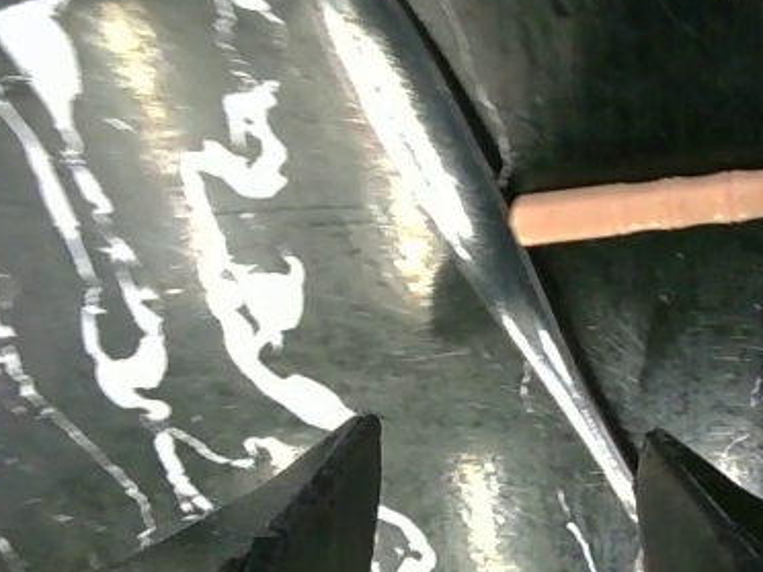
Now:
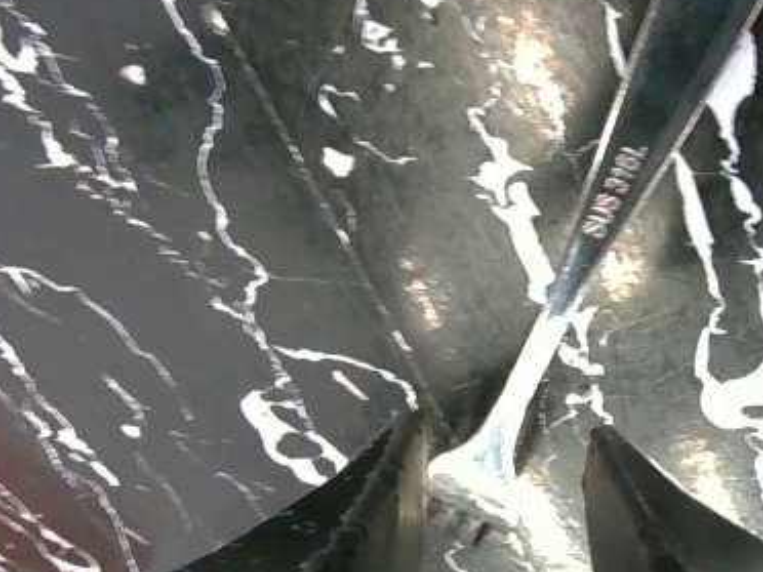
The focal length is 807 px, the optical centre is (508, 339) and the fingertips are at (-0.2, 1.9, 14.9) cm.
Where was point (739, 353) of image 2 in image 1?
[120, 335]
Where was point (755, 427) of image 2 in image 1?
[148, 408]
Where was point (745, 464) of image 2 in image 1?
[147, 443]
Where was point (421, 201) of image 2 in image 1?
out of view
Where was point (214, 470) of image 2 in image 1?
out of view
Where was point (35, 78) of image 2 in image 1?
out of view
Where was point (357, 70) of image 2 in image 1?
out of view
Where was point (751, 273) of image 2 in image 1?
[108, 261]
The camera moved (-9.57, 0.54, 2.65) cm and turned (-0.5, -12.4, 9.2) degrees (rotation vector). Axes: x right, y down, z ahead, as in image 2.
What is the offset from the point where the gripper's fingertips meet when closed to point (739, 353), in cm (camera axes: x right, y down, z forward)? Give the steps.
Same point in image 1: (120, 335)
Lens distortion: small
Corrected for the turn = (120, 335) rotated by (0.5, 12.4, -9.2) degrees = (320, 373)
Shift in x = 320 - 739 = -419 px
Pixels from centre = 320 - 508 = -188 px
Depth = (focal length × move right - pixels from centre × move ahead) / shift = (807 × (-9.57) - (-188) × 2.65) / (-419) = (-7722.99 - (-498.2)) / (-419) = -7224.79 / (-419) = 17.2 cm
Right of the camera = (x - centre x) × depth / focal length = (739 - 508) × 17.2 / 807 = 4.9 cm
Down from the camera = (y - centre y) × depth / focal length = (353 - 339) × 17.2 / 807 = 0.3 cm
Offset = (right, down, depth) - fingertips = (4.9, 0.3, 17.2) - (-0.2, 1.9, 14.9) = (5.1, -1.6, 2.3) cm
Between the fingers? no
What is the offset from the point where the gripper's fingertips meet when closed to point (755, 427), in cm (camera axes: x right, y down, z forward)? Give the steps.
Same point in image 1: (148, 408)
Lens distortion: small
Corrected for the turn = (148, 408) rotated by (0.5, 12.4, -9.2) degrees = (355, 436)
Shift in x = 355 - 755 = -400 px
Pixels from centre = 355 - 508 = -153 px
Depth = (focal length × move right - pixels from centre × move ahead) / shift = (807 × (-9.57) - (-153) × 2.65) / (-400) = (-7722.99 - (-405.45)) / (-400) = -7317.54 / (-400) = 18.3 cm
Right of the camera = (x - centre x) × depth / focal length = (755 - 508) × 18.3 / 807 = 5.6 cm
Down from the camera = (y - centre y) × depth / focal length = (427 - 339) × 18.3 / 807 = 2.0 cm
Offset = (right, down, depth) - fingertips = (5.6, 2.0, 18.3) - (-0.2, 1.9, 14.9) = (5.8, 0.1, 3.4) cm
Between the fingers? no
